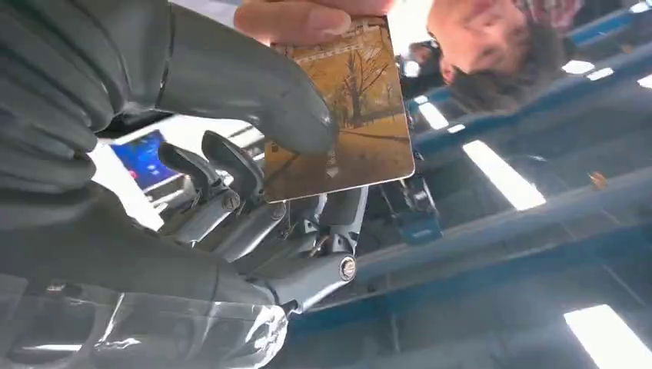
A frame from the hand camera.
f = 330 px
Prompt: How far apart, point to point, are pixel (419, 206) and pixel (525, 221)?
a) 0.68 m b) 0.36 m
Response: a

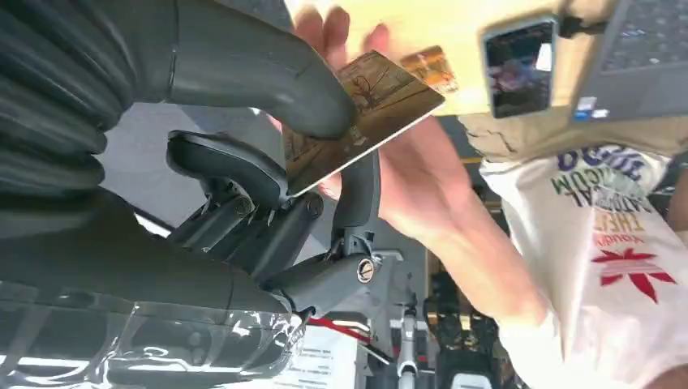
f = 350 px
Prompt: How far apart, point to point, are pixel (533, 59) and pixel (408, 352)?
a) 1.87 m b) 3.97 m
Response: a

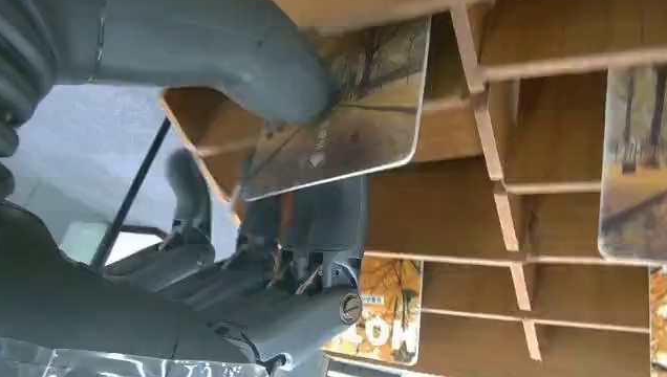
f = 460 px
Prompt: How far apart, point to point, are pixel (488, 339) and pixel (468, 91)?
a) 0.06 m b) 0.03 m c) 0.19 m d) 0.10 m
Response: d

